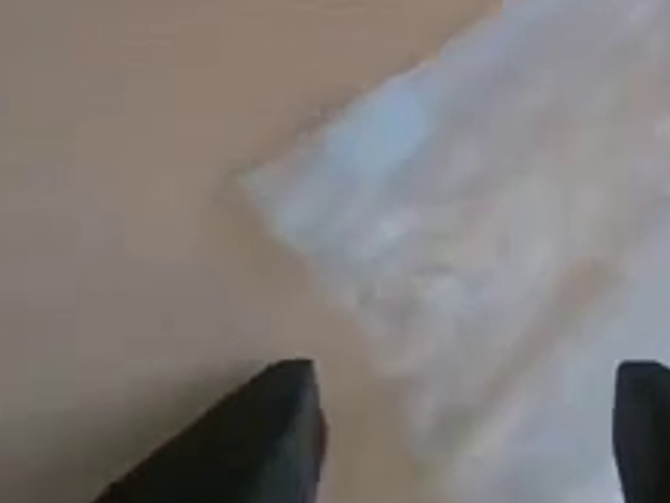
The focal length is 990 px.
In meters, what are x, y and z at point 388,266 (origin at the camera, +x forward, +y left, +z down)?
(0.126, -0.007, 0.002)

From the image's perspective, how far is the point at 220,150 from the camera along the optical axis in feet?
0.371

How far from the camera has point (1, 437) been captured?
0.316ft

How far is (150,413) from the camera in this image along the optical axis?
0.347ft

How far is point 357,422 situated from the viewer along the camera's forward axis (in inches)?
4.78

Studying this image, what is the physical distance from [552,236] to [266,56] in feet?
0.175

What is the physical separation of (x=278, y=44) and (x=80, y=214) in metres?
0.033

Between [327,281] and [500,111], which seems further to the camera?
[500,111]

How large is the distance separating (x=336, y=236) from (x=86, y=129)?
33 mm

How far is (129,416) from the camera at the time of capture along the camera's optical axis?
104mm

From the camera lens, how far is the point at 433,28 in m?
0.135

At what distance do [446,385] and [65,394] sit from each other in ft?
0.170

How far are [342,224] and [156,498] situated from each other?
5.7 centimetres

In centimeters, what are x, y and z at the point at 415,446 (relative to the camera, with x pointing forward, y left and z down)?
(12.7, -1.0, 2.5)

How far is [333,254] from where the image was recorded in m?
0.121

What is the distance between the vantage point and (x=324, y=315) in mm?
120

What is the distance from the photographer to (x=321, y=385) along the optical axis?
0.119 meters

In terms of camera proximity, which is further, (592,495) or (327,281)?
(592,495)

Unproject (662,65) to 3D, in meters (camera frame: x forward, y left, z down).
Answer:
(0.165, -0.056, -0.032)

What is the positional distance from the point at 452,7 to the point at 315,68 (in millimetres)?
27

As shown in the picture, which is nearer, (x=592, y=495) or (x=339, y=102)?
(x=339, y=102)
